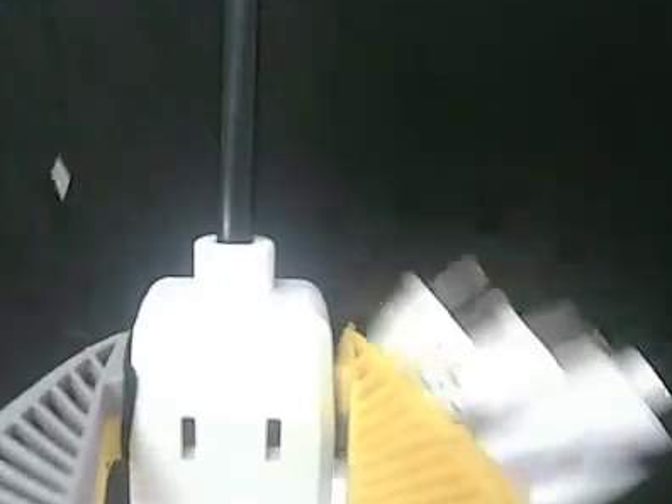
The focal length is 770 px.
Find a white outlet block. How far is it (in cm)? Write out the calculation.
Location: (233, 341)
Endpoints: (133, 424), (333, 427)
Apparent size = √((333 - 133)² + (427 - 424)²) = 200 px
True size ≈ 3.1 cm
Distance = focal length × true size / apparent size = 770 × 3.1 / 200 = 11.9 cm
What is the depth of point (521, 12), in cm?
19.0
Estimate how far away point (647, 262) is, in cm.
20.2
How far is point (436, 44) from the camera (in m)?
0.19
